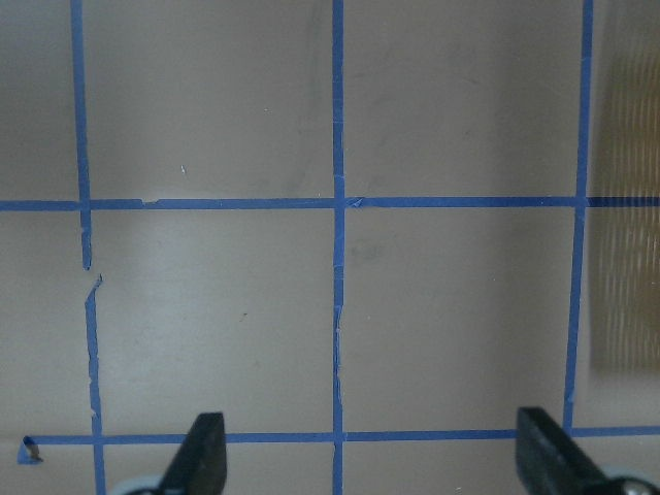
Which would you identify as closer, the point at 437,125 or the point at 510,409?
the point at 437,125

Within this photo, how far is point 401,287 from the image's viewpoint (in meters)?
0.476

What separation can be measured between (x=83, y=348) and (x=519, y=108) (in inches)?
19.13

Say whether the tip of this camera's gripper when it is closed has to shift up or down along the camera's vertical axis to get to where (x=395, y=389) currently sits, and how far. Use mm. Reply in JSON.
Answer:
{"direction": "down", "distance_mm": 87}

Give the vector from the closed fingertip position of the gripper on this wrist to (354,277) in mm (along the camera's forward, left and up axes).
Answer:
(314, -10, 28)

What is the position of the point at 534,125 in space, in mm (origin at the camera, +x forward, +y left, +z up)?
(461, -195, 118)

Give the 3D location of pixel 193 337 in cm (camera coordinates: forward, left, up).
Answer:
(47.7, 13.8, -9.0)

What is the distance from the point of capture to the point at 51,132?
45.1 cm

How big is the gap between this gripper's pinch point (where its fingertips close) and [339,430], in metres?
0.356

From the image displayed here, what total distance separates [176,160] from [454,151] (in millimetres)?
266

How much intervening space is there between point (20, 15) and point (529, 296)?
554mm

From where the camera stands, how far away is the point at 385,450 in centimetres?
49.5

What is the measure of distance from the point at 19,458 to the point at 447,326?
1.498ft

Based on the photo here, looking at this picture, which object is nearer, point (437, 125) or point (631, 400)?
point (437, 125)

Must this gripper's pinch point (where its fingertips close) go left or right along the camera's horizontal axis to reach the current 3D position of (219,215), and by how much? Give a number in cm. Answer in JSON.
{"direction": "left", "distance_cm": 12.1}

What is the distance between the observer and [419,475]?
499 mm

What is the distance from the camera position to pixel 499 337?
48.4 centimetres

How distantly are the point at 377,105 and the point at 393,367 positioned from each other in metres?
0.259

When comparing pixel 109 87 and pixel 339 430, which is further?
pixel 339 430

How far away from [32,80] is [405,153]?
357mm

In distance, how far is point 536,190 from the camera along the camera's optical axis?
0.468 meters

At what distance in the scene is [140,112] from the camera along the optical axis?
17.76 inches

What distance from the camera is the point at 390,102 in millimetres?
456

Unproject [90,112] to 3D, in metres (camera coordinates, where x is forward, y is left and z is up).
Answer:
(0.450, 0.227, 0.127)

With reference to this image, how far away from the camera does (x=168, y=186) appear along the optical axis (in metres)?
0.460
